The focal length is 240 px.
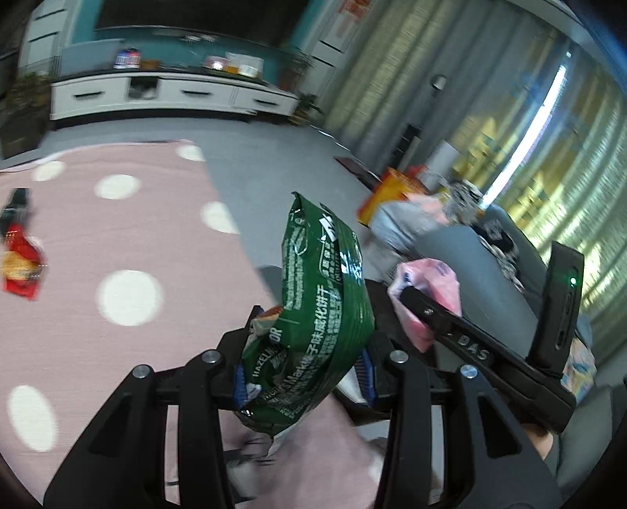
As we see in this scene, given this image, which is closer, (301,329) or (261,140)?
(301,329)

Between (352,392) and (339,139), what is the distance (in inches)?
98.31

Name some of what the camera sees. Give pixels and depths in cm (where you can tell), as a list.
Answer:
- red snack packet [21,262]
- pink dotted rug [117,243]: 23.0 cm
- crumpled green snack wrapper [325,297]: 8.1 cm

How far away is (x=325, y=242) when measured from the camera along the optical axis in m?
0.090

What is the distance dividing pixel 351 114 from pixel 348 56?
69.6 cm

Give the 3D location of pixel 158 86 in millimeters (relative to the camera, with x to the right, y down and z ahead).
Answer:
(-986, -1117, 1107)

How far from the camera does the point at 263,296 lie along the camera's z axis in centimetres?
27.9

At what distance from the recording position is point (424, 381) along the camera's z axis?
63 millimetres

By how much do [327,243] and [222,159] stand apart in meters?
1.327

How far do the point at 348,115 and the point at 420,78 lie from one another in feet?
2.880

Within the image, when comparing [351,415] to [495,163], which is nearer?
[351,415]

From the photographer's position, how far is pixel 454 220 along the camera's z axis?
1099 mm

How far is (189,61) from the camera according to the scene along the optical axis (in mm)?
1222

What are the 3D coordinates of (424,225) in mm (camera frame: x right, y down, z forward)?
(485, -109, 892)

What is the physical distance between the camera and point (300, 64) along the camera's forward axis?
5.641ft

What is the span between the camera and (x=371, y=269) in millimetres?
1095

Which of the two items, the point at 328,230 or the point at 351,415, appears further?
the point at 351,415

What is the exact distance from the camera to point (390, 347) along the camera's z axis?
0.086 m
